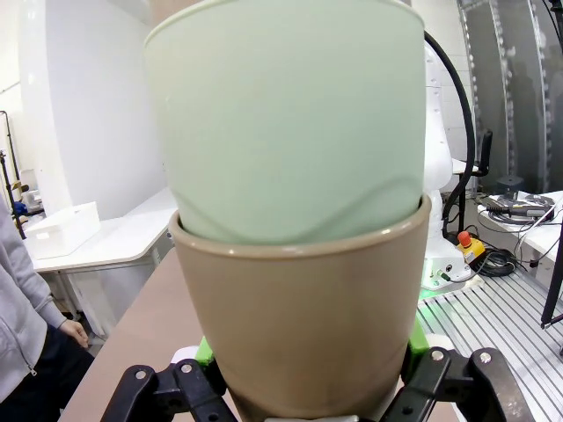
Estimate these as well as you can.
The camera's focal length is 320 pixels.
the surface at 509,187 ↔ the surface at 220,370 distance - 140.5 inches
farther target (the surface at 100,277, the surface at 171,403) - The surface at 100,277
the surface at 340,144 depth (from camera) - 2.6 inches
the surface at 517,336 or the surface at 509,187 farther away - The surface at 509,187
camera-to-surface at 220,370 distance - 3.8 inches
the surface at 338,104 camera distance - 2.5 inches
